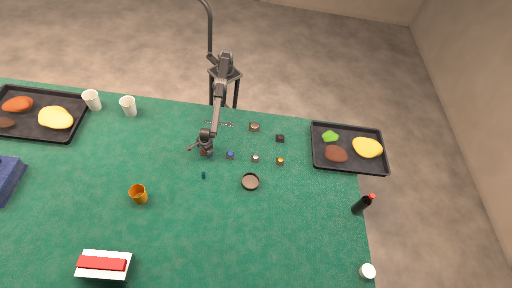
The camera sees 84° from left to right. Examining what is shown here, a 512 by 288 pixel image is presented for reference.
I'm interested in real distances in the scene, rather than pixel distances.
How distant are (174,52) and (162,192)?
231.1 cm

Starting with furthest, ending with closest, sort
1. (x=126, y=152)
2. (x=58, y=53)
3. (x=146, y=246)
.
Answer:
(x=58, y=53)
(x=126, y=152)
(x=146, y=246)

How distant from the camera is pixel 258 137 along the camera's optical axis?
1910mm

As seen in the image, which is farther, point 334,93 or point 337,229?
point 334,93

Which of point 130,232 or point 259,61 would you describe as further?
point 259,61

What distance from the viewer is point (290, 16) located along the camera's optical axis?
4182 mm

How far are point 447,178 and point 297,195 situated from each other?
2.13 m

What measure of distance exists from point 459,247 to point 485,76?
1802mm

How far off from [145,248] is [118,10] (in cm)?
343.7

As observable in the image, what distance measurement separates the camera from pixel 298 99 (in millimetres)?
3263

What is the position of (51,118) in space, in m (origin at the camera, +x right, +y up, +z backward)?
(-1.227, 0.153, -1.698)

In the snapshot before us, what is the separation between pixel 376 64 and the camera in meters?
3.84

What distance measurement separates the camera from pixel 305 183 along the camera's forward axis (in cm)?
176.6

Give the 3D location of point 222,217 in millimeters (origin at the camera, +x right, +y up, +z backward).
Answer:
(-186, -408, -1573)

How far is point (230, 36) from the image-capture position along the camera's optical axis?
12.219 feet

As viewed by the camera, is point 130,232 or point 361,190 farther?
point 361,190

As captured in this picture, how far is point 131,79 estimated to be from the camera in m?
3.07

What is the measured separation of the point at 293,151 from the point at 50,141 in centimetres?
147.0

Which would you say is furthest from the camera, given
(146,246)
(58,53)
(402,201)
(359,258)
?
(58,53)

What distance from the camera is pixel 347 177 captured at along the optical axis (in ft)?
6.02

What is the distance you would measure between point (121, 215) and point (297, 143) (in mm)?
1149

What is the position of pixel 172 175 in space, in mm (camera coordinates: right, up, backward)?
(-492, -186, -1669)

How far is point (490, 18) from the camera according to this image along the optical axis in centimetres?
301.1
